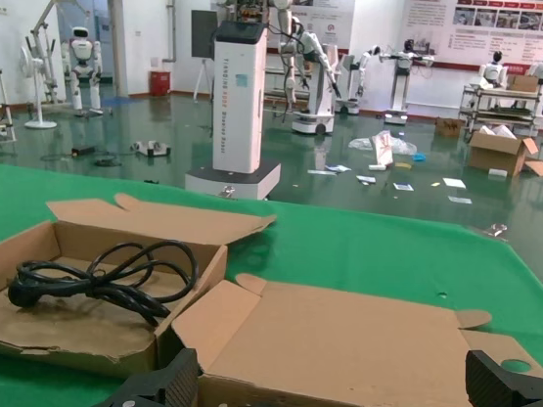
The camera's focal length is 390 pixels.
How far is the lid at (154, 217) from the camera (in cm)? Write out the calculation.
True size ≈ 30.9 cm
Edge pixels: (48, 202), (257, 232)
Size in pixels = √((257 - 48)² + (232 - 202)²) = 211 px
Distance = focal length × true size / size in pixels = 390 × 30.9 / 211 = 57.1 cm
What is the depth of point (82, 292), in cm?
40.2
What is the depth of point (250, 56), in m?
2.400
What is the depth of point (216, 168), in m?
2.677
